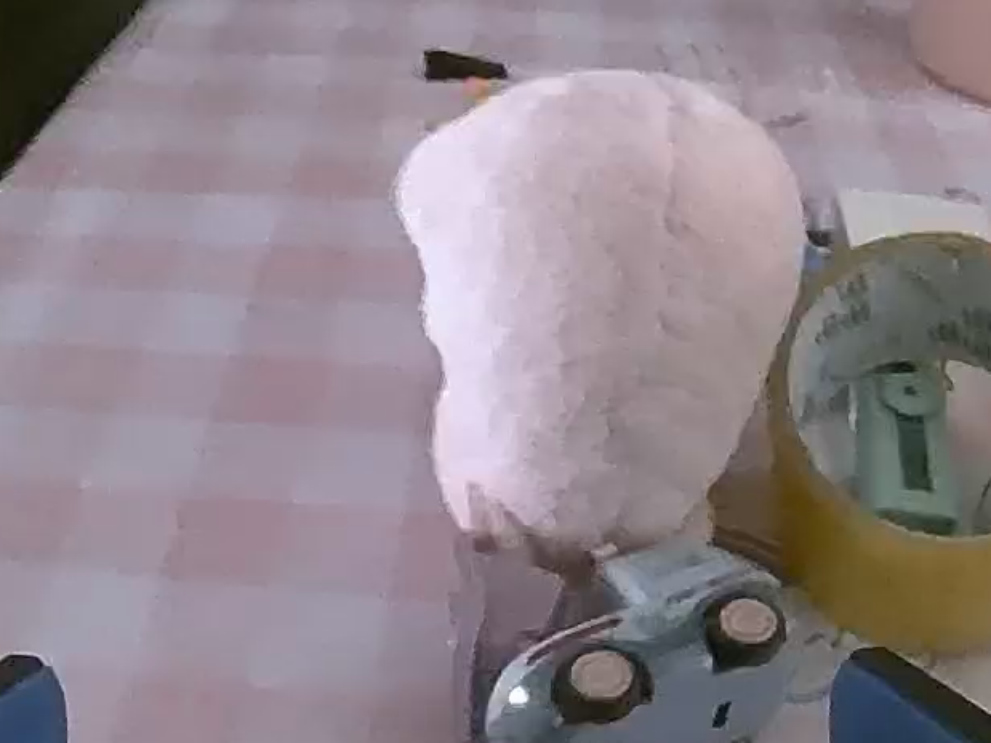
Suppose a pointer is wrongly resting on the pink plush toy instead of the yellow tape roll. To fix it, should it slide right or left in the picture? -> right
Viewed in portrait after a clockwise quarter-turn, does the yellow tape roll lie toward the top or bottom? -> bottom
